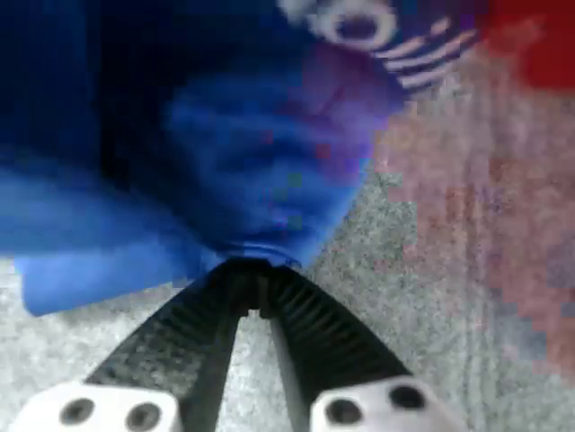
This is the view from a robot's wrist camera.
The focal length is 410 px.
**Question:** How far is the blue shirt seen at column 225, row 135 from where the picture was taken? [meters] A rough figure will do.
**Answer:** Somewhere near 0.13m.

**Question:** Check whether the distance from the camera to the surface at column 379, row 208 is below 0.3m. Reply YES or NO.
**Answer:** YES

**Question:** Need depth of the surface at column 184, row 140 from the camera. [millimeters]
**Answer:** I'd say 131mm.

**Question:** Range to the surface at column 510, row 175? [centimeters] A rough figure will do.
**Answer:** 14cm from the camera.

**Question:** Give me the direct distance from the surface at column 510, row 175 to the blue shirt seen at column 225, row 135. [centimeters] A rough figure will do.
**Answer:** My estimate is 10cm.

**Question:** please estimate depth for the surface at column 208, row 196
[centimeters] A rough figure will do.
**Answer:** I'd say 13cm.

